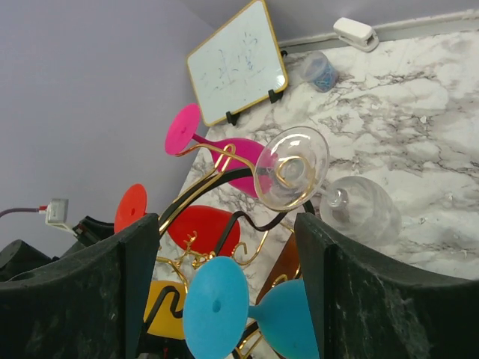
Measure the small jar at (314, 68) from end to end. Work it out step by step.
Real size ≈ 7.6 cm
Endpoints: (305, 59), (332, 86)
Size in pixels = √((332 - 305)² + (86 - 59)²) = 38 px
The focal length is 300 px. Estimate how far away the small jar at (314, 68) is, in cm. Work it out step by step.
Depth = focal length × real size / size in pixels = 300 × 7.6 / 38 = 60.0 cm
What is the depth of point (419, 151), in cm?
41.5
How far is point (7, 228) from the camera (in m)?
0.70
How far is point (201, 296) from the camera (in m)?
0.23
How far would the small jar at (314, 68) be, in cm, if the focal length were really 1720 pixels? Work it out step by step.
Depth = focal length × real size / size in pixels = 1720 × 7.6 / 38 = 344.0 cm
